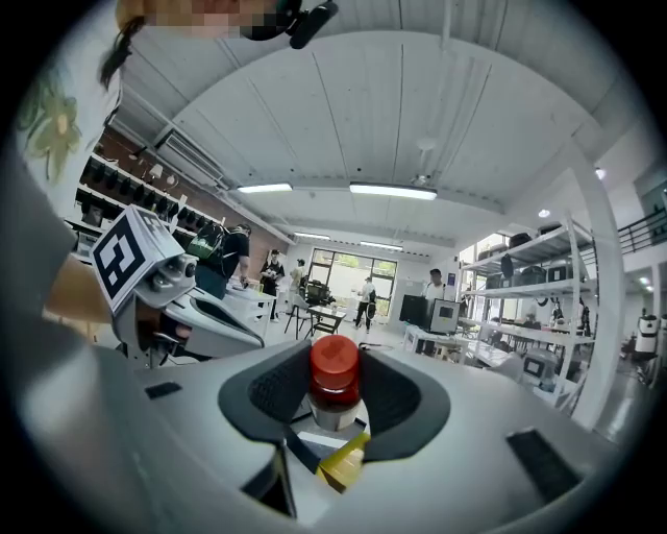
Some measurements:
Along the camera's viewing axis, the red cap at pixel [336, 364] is 0.1 m out.
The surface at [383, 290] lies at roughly 5.1 m from the camera.
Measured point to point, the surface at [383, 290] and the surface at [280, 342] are 3.7 m apart.
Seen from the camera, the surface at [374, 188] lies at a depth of 2.0 m.
